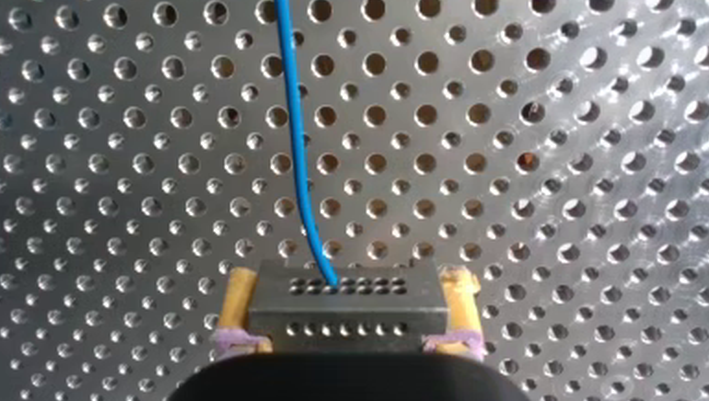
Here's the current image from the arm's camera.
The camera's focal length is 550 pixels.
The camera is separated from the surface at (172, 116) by 229 mm.
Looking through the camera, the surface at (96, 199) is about 246 mm away.
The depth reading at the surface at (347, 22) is 210 mm.
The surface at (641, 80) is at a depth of 209 mm.
